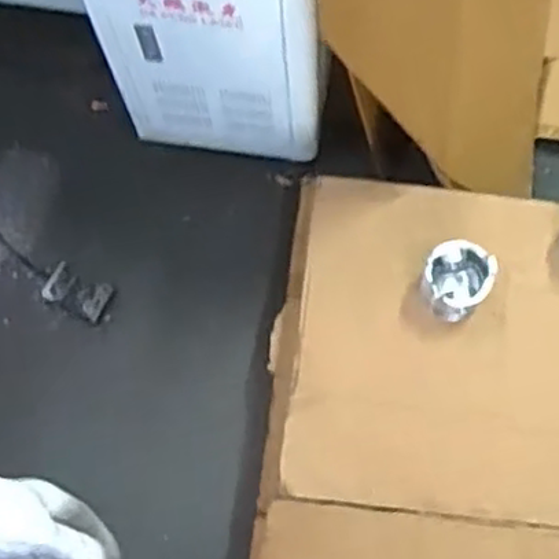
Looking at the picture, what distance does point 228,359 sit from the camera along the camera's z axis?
1440 millimetres

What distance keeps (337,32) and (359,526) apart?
65.6 cm

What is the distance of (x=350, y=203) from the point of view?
1323 millimetres

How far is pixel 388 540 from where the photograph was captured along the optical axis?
1.17 meters

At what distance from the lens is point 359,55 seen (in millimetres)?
1149

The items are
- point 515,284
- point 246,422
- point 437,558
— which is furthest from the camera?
point 246,422

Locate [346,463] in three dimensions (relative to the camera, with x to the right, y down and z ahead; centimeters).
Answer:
(9.5, 25.7, 119.8)

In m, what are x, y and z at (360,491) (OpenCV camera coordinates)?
(0.113, 0.293, 1.184)

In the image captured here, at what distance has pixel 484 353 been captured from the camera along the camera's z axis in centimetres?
124.5

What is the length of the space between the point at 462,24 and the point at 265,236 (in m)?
0.49

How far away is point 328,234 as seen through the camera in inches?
51.71

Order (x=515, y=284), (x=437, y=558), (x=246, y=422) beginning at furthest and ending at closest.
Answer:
(x=246, y=422) > (x=515, y=284) > (x=437, y=558)

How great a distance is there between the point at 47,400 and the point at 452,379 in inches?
27.23

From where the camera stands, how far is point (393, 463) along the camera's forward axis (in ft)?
3.93

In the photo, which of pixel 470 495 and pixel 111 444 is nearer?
pixel 470 495

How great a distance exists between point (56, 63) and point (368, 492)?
1.01 meters

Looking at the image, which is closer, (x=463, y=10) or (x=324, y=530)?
(x=324, y=530)

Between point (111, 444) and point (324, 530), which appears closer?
point (324, 530)

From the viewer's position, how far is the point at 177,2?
1125 mm

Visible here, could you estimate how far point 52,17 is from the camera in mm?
1657

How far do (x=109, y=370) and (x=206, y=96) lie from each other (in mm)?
488

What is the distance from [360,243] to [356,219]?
0.129 ft

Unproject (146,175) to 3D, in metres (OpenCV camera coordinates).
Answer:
(-0.235, -0.186, 1.574)
